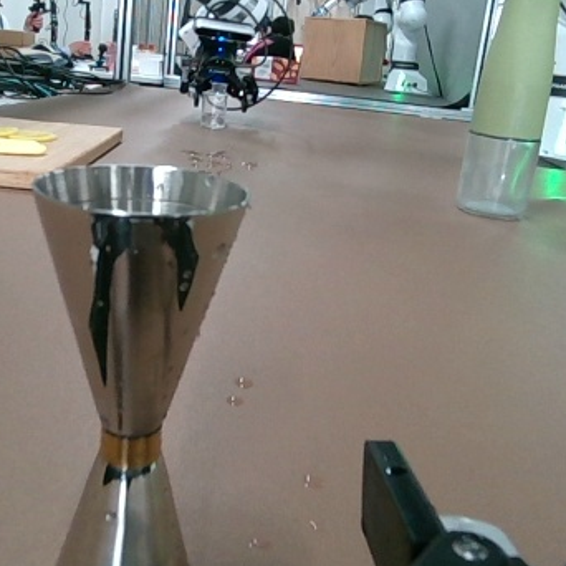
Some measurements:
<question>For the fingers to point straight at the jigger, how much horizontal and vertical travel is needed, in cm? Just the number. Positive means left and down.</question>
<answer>(+0.4, -6.1)</answer>
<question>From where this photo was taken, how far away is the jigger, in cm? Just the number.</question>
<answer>12.0</answer>
